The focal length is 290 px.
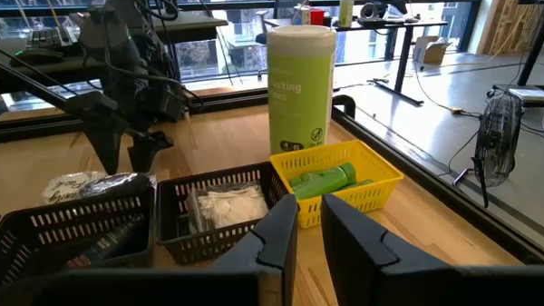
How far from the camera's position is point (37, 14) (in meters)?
2.90

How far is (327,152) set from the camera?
44.9cm

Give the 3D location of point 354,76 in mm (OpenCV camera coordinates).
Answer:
(1062, -984, 3765)

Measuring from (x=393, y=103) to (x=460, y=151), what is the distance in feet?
3.42

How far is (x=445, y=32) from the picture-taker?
4.46m

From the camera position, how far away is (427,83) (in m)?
3.67

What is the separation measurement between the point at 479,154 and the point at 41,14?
386.2cm

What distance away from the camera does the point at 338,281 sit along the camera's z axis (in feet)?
0.27

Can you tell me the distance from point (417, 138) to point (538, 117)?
1534mm

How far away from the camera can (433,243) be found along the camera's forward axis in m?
0.35

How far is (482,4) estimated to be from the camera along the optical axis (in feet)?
14.29

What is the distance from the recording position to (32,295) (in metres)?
0.27

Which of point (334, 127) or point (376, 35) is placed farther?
point (376, 35)

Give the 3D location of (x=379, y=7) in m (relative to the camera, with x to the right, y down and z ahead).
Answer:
(1.055, -1.424, 2.837)

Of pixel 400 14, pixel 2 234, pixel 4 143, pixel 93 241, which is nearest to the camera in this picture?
pixel 2 234

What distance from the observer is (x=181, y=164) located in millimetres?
520

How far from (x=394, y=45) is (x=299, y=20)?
2352mm

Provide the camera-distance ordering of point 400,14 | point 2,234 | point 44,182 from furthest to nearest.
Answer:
point 400,14
point 44,182
point 2,234

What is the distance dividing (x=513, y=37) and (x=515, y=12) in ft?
1.32

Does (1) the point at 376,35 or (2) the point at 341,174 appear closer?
(2) the point at 341,174

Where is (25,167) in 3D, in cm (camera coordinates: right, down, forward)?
(-42.5, 2.5, 52.3)

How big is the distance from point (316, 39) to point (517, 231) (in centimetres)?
35.3

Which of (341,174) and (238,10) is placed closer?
(341,174)
